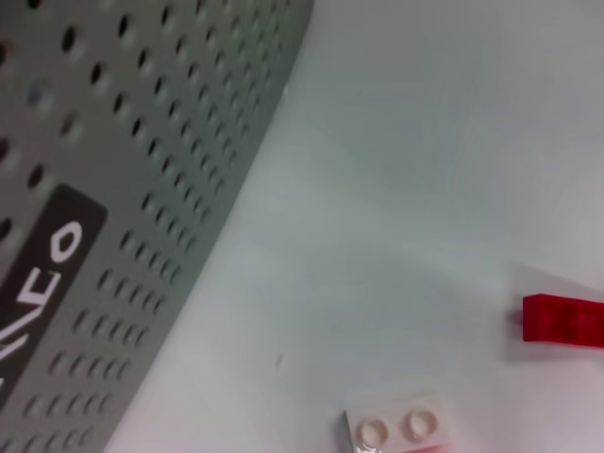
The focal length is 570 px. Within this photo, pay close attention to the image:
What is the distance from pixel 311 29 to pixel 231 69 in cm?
9.0

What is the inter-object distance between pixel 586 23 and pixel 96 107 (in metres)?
0.205

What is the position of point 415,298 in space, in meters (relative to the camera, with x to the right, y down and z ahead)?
(0.043, 0.024, 0.205)

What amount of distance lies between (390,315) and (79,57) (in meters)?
0.143

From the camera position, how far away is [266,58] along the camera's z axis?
0.598 feet

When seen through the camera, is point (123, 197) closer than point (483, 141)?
Yes

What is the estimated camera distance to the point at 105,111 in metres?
0.105

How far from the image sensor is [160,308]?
17.3 centimetres

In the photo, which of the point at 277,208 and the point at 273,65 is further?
the point at 277,208

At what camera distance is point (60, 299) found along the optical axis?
117mm

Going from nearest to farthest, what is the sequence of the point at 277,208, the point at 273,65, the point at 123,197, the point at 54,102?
the point at 54,102 → the point at 123,197 → the point at 273,65 → the point at 277,208

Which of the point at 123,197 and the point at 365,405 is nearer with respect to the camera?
the point at 123,197

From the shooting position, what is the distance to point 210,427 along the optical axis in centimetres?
19.7

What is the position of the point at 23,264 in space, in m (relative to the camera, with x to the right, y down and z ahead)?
(-0.047, 0.006, 0.100)

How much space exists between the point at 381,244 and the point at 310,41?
0.088 meters

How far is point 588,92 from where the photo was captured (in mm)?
221

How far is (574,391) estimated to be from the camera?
0.195m

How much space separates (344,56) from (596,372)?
5.81 inches

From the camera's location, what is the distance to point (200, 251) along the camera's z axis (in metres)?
0.188

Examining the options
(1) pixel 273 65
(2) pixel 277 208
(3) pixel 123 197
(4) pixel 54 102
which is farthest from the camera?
(2) pixel 277 208

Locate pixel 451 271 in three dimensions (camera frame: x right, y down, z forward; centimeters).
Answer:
(5.6, 1.5, 20.7)

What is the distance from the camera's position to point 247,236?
21.4 centimetres

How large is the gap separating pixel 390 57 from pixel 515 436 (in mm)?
146
